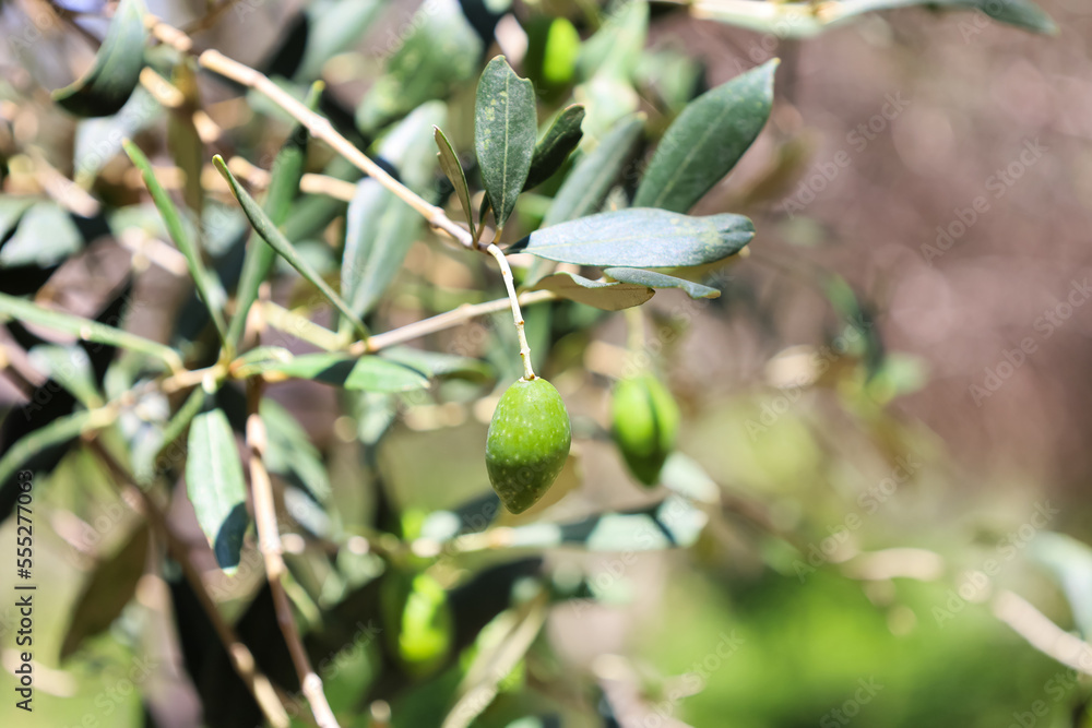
> Could you tell me how far apart the ripening olive fruit near 526,442 and the thin twig near 444,321 really are?
About 55 millimeters apart.
> For this image, is the camera closer to the thin twig near 444,321 or not, when compared with the ripening olive fruit near 526,442? Reply YES or NO.
NO
> Next: depth of the surface at 26,170 minus depth of the fruit stalk near 514,309.
By about 111 millimeters.
